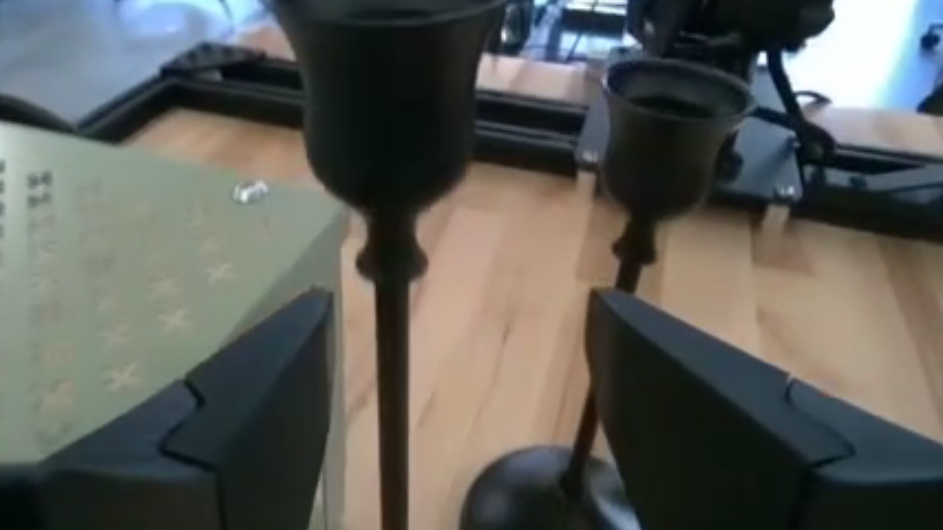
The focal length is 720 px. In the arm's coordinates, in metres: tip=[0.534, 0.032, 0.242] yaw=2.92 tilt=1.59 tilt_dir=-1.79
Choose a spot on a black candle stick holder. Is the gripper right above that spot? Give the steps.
Black candle stick holder: at (385, 87)
Spot straight below the gripper: (466, 326)
Offset right in the picture ≈ -0.013 m
Offset up in the picture ≈ -0.009 m (as if seen from straight overhead; perspective puts the point's pixel above the landing spot)
Picture right, in the arm's axes = (cos(yaw), sin(yaw)) = (cos(2.92), sin(2.92)) = (-0.976, 0.220)
Picture up, in the arm's axes = (-sin(yaw), cos(yaw)) = (-0.220, -0.976)
Move = offset right * picture right + offset up * picture up = -0.013 * (-0.976, 0.220) + (-0.009) * (-0.220, -0.976) = (0.015, 0.006) m
New position = tip + move = (0.534, 0.032) + (0.015, 0.006) = (0.549, 0.038) m
Length of the move = sqrt(0.015^2 + 0.006^2) = 0.016 m
Lined up (within 0.02 m)? 0.016 < 0.02, so yes
